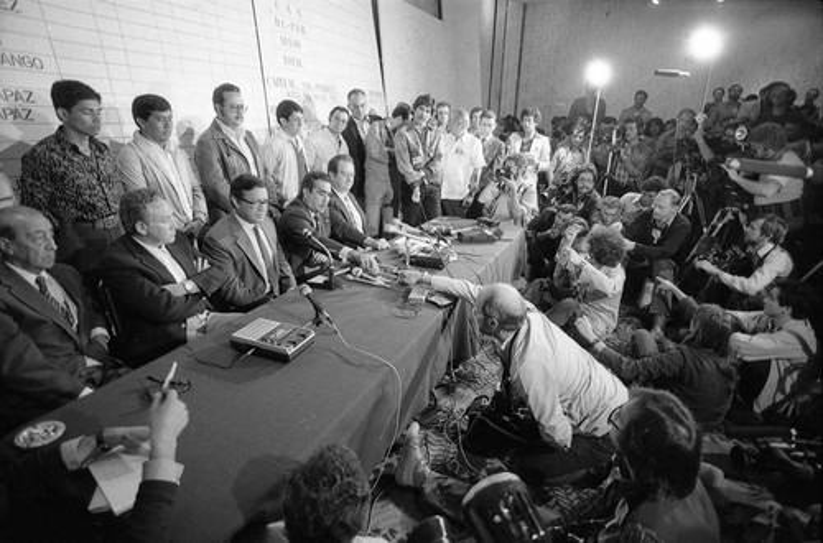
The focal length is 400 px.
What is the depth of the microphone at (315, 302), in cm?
203.5
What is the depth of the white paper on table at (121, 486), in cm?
113.3
